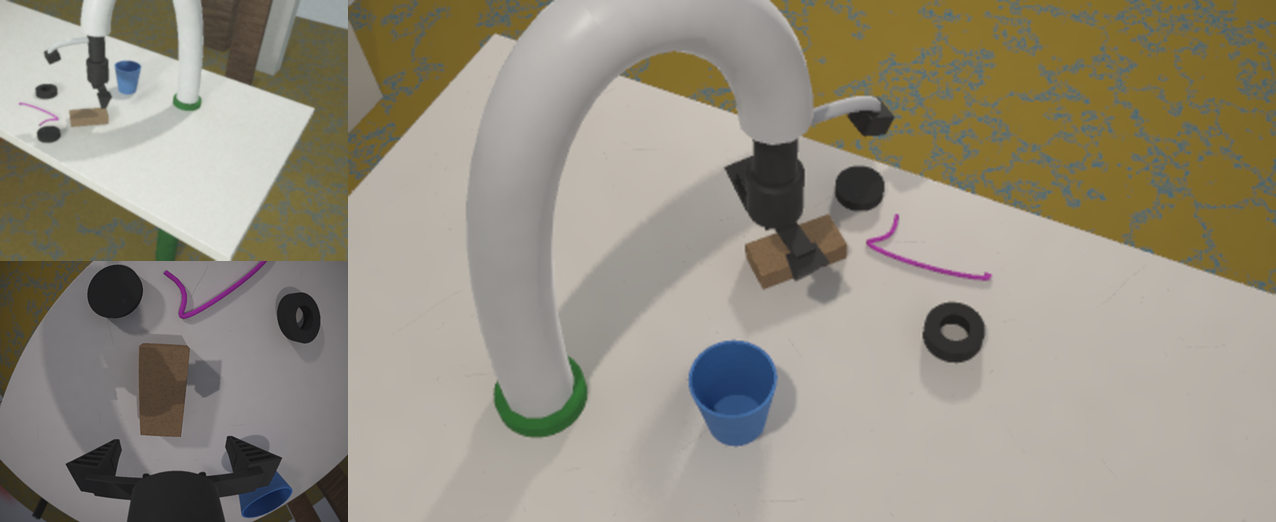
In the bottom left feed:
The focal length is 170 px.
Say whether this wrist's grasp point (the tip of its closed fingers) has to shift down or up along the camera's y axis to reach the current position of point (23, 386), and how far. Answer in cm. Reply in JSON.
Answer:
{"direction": "up", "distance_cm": 5.6}

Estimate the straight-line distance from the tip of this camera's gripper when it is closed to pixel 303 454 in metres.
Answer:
0.301

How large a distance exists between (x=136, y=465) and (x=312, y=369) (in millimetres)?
309

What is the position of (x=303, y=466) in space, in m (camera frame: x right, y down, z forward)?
(0.296, 0.172, 0.279)

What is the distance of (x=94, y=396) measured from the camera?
197mm

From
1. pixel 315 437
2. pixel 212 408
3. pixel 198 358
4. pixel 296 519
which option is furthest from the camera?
pixel 296 519

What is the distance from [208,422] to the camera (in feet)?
0.709

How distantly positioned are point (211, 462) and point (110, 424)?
0.539 ft

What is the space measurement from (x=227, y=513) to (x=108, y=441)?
13.36 inches

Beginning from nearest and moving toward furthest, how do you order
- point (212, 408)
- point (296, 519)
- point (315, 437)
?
1. point (212, 408)
2. point (315, 437)
3. point (296, 519)

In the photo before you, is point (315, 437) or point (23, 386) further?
point (315, 437)

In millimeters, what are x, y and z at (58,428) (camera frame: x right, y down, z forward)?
(-181, 58, 217)

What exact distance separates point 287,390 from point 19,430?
0.461 metres

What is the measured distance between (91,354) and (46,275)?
119.5cm

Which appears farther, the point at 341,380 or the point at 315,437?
the point at 315,437

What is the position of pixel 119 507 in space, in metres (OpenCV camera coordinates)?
(-0.123, 0.265, 0.306)

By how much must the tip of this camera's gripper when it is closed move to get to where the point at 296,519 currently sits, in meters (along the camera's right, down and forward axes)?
(1.095, 1.094, 0.755)

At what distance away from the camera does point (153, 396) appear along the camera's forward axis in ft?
0.560

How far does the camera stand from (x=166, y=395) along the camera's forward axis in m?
0.171

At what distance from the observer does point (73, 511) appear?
1.094 ft

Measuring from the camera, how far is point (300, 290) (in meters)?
0.147

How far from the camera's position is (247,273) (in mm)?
141

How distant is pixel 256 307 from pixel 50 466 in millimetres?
435

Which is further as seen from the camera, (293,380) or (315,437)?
(315,437)

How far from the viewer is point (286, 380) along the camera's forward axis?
19.5 centimetres

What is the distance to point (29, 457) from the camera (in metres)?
0.248
